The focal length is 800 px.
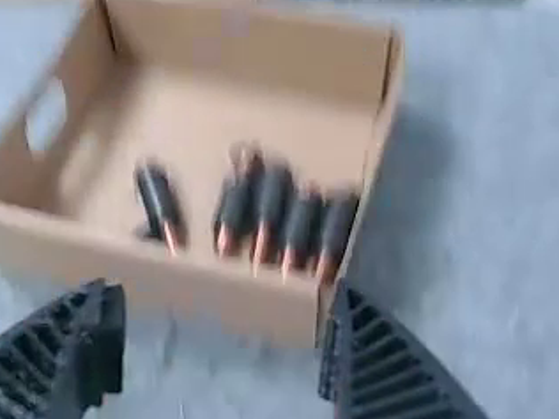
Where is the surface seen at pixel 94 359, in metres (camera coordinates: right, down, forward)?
(-0.028, 0.022, 0.119)

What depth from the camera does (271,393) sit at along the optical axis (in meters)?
0.386

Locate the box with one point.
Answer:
[142, 241]

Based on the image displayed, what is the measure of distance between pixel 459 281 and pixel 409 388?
1.046ft

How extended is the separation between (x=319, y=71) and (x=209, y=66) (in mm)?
68

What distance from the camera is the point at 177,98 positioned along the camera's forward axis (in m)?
0.490

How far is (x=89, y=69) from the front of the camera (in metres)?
0.470

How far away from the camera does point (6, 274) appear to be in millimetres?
425

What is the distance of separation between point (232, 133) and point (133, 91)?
0.241ft

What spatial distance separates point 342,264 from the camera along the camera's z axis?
1.297ft

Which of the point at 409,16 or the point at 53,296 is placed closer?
the point at 53,296

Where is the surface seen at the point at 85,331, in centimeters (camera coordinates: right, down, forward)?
(-2.8, 1.8, 11.6)

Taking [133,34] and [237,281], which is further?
[133,34]

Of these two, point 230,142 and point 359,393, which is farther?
point 230,142

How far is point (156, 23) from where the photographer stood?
47.1 cm

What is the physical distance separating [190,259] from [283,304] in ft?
0.155

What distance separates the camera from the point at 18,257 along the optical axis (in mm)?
403

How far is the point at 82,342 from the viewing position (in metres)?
0.115
